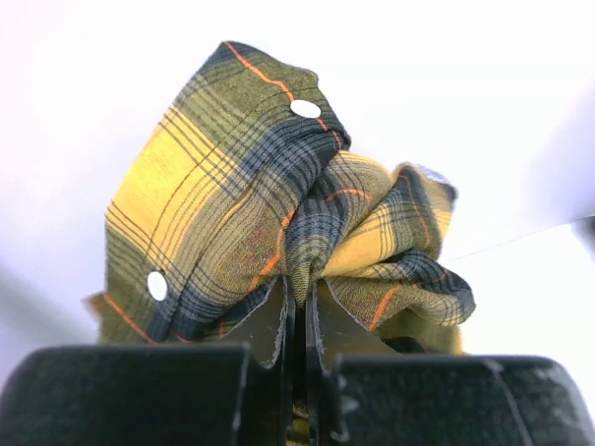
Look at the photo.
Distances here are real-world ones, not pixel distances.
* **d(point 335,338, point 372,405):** 5.2 centimeters
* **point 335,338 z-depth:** 8.1 centimeters
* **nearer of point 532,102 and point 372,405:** point 372,405
